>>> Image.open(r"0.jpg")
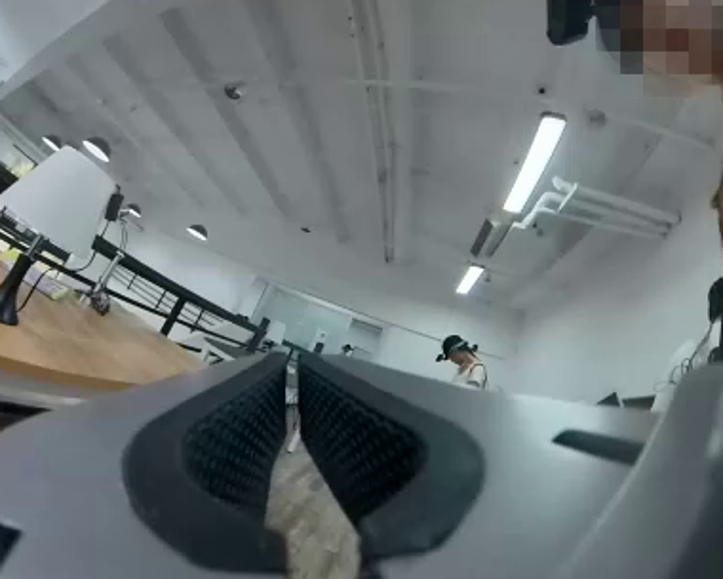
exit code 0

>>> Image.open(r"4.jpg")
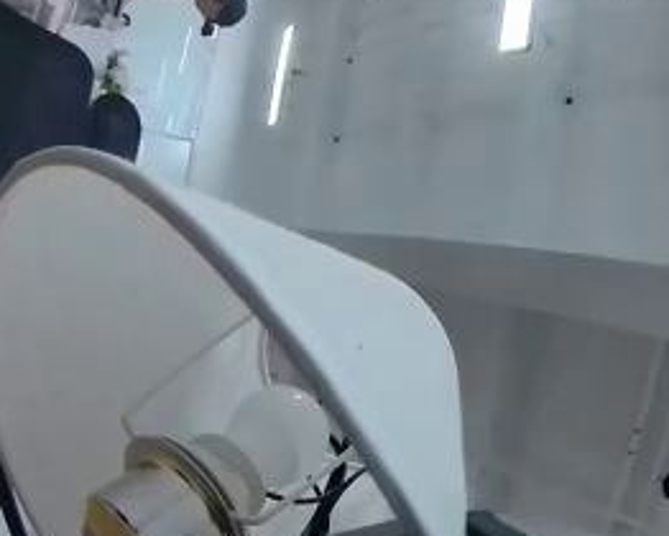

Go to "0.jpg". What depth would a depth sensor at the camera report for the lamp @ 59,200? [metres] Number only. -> 0.31
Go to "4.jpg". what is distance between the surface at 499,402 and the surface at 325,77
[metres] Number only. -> 4.03
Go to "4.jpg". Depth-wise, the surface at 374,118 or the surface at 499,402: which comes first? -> surface at 499,402
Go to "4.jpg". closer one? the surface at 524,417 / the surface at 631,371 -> surface at 631,371
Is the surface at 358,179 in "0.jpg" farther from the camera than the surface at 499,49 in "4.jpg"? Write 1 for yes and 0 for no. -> 1
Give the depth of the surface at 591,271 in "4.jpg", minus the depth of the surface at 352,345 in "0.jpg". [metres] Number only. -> -4.80
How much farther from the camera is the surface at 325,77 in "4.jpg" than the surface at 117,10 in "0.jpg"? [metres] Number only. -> 3.75
